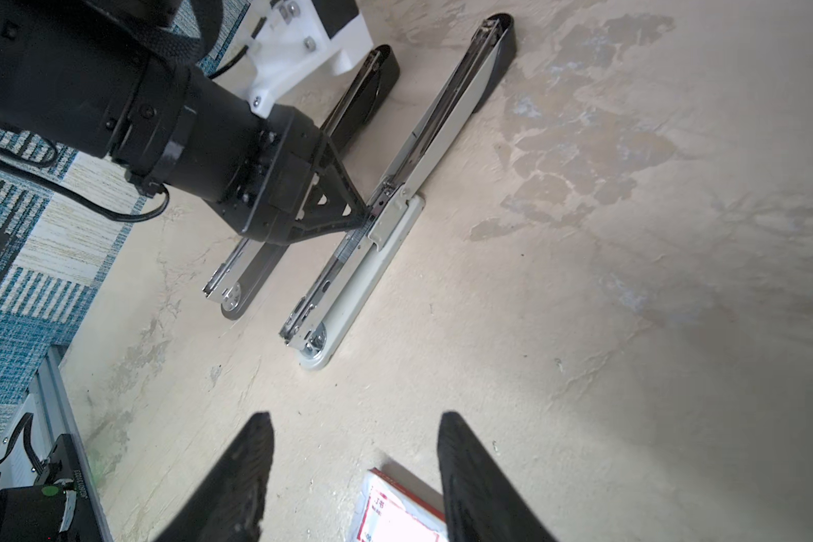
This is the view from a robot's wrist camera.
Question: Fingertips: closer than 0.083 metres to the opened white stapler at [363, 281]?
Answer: no

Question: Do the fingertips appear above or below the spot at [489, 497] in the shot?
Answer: above

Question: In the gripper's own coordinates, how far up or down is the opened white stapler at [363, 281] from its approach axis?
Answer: down by 0.059 metres

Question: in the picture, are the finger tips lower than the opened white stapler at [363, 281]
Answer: yes

